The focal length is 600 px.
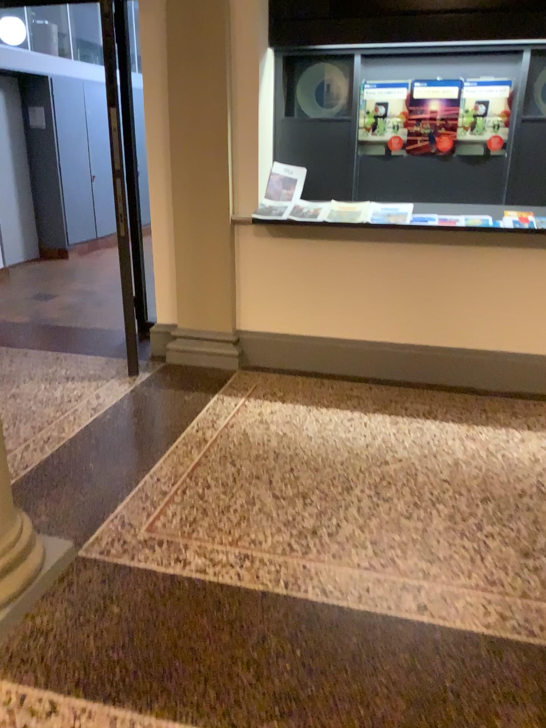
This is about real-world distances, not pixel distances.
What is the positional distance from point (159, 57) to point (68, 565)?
2.91m

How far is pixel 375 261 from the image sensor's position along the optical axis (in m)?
3.72

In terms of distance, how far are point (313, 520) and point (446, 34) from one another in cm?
283

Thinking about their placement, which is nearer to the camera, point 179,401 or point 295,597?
point 295,597

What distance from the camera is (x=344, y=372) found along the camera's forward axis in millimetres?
3920

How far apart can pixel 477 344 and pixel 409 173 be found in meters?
1.15

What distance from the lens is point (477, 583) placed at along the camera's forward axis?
2.05 metres

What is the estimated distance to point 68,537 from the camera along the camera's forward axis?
7.38 ft

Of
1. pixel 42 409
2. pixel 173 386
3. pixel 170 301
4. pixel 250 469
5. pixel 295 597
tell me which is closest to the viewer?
pixel 295 597

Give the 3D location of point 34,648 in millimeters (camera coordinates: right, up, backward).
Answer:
(-701, -863, -1783)

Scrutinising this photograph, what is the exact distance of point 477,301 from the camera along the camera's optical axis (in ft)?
11.9

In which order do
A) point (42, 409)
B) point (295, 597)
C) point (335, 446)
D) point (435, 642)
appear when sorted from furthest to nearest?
point (42, 409), point (335, 446), point (295, 597), point (435, 642)

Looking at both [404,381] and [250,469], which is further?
[404,381]

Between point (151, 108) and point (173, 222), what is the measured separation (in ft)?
2.28

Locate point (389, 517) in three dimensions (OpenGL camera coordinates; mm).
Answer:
(468, -643, -2404)

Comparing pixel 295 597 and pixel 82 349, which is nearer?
pixel 295 597

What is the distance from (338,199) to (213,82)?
1.03m

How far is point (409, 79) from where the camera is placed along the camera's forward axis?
363 centimetres

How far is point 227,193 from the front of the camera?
3.76 m

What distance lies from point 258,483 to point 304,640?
0.88 metres

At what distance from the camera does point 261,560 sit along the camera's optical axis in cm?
216

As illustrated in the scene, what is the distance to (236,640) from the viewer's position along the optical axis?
1.81 m

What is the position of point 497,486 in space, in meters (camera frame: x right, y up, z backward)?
(0.98, -0.56, -2.62)
